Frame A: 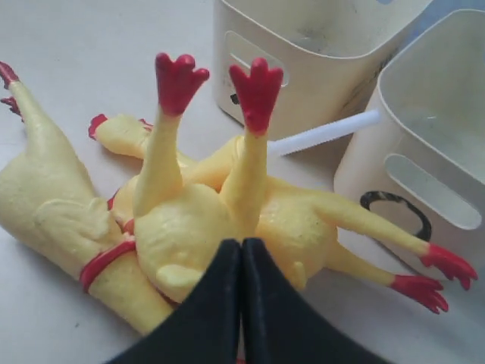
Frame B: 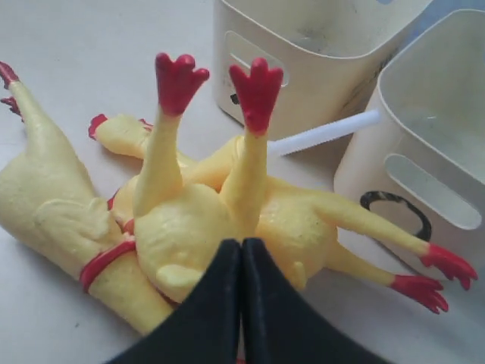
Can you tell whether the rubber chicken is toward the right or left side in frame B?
left
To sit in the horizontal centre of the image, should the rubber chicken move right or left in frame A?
right
